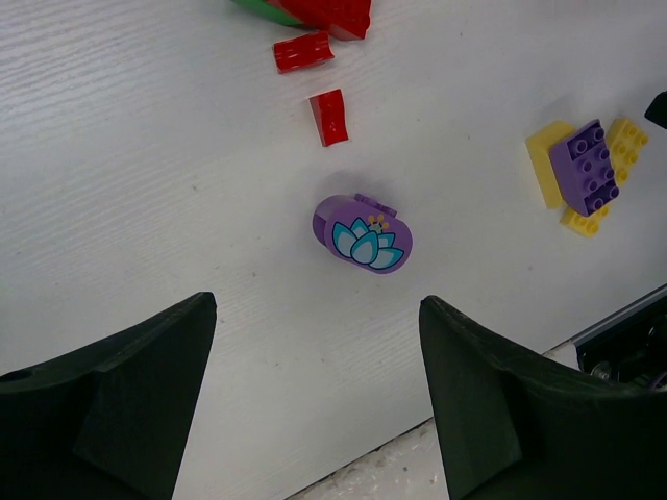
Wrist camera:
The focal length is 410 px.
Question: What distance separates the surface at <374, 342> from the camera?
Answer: roughly 320 mm

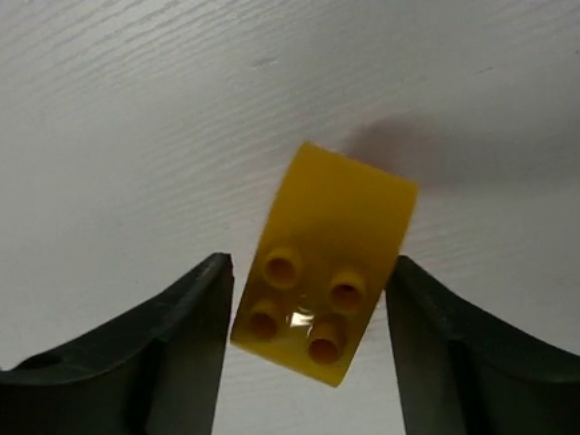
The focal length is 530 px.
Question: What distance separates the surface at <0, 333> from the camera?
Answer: roughly 242 mm

